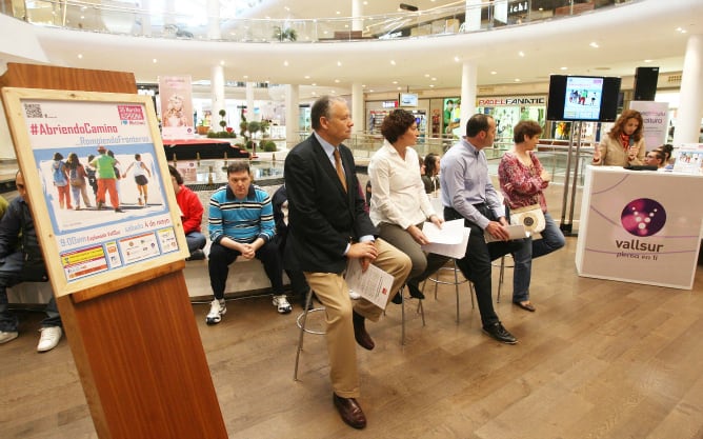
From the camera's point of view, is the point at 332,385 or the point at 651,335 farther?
the point at 651,335

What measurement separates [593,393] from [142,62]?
16.7 metres

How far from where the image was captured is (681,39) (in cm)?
955

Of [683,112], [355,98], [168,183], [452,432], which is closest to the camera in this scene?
[168,183]

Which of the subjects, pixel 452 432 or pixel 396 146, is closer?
pixel 452 432

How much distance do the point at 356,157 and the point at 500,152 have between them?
223 inches

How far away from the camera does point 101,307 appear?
1325 mm

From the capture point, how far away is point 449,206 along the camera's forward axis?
3238mm

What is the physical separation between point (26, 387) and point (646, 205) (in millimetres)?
4855

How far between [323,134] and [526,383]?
5.91 feet

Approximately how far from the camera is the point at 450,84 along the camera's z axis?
803 inches

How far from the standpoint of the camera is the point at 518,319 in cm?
339

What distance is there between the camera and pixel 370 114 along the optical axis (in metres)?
26.4

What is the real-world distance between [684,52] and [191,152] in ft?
40.7

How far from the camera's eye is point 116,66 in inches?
624

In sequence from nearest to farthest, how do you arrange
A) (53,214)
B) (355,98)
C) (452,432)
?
(53,214) → (452,432) → (355,98)

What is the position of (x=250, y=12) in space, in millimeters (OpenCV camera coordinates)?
(-5584, -11518, 24406)

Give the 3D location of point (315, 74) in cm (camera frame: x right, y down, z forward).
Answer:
(-146, -583, 1764)

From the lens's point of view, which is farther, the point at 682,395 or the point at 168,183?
the point at 682,395

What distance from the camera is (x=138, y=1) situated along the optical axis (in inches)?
856

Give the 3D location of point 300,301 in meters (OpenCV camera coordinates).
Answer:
(-0.43, 0.69, 3.69)

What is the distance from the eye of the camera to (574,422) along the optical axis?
7.09 feet

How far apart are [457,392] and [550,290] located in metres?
2.00
